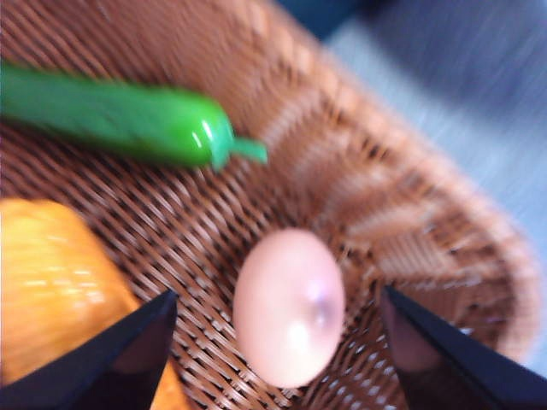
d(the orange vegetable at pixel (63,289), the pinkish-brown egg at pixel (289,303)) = 7.7cm
